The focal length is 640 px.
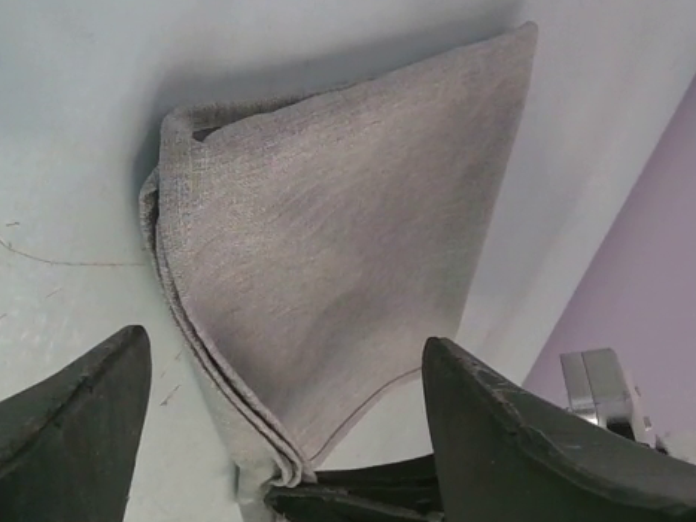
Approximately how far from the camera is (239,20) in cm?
19.3

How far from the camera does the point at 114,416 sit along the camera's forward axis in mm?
113

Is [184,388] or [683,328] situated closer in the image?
[184,388]

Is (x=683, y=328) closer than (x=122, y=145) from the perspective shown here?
No

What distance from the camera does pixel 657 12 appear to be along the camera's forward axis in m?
0.576

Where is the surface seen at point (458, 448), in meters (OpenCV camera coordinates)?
(0.020, 0.034, 0.119)

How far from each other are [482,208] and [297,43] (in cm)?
21.2

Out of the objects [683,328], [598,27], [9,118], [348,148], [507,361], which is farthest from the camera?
[683,328]

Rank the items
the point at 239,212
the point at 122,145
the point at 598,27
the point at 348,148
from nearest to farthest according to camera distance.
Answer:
the point at 122,145
the point at 239,212
the point at 348,148
the point at 598,27

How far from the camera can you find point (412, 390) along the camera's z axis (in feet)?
1.702

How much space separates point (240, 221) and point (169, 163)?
4.6cm

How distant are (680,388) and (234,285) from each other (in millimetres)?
814

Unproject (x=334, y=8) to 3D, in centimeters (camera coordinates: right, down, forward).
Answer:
(-0.5, -8.9, 22.7)

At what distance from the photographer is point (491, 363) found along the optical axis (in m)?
0.718

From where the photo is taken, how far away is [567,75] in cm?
46.3

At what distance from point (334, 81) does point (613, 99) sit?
16.87 inches

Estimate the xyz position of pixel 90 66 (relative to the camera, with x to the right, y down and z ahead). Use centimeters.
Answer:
(-6.6, -5.0, 15.9)

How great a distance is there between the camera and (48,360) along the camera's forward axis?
19.2 centimetres

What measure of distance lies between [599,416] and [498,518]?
18.4cm

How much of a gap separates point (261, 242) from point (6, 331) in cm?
9.9

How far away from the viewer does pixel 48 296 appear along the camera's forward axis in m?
0.181

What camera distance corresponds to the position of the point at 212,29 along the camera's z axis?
0.186 metres

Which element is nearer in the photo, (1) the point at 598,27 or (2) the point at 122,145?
(2) the point at 122,145
